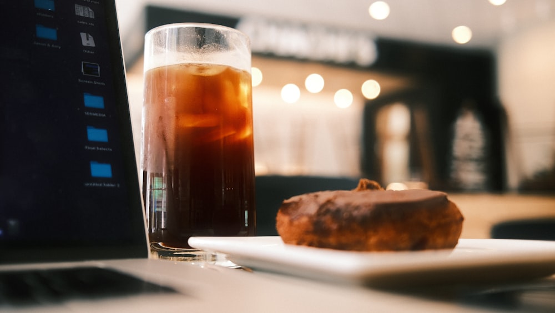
Operator: Which object has the greater depth, the drinking glass or the chocolate glaze topping? Reply in plain English.
Robot: When the drinking glass and the chocolate glaze topping are compared by camera distance, the farther is the drinking glass.
Operator: For this image, determine the depth of the glass rim. Roughly is fine. Reply in plain English.
Robot: The camera's distance to the glass rim comes out to 0.48 m.
Operator: depth of the spot at pixel (237,157)
Roughly is fine. Reply in plain English.
Robot: Looking through the camera, the spot at pixel (237,157) is about 0.48 m away.
Operator: Judging from the image, how far is the spot at pixel (6,240) from the glass rim at pixel (197,26)? Roughly is fine. Reply in plain English.
Robot: The distance separating the spot at pixel (6,240) and the glass rim at pixel (197,26) is roughly 0.17 m.
Operator: Camera distance of the spot at pixel (6,240)? Roughly is fine. Reply in plain English.
Robot: The depth of the spot at pixel (6,240) is 0.39 m.
Operator: Please give distance of the drinking glass at pixel (196,136) from the chocolate glaze topping at pixel (361,202). Roughly is fine. Reply in plain English.
Robot: The Euclidean distance from the drinking glass at pixel (196,136) to the chocolate glaze topping at pixel (361,202) measures 0.14 m.
Operator: Let me know the depth of the spot at pixel (192,151). Roughly is fine. Reply in plain English.
Robot: The depth of the spot at pixel (192,151) is 0.47 m.
Operator: Distance of the spot at pixel (81,154) from the lens? Roughly is fine. Reply in plain English.
Robot: The spot at pixel (81,154) lies at roughly 0.42 m from the camera.
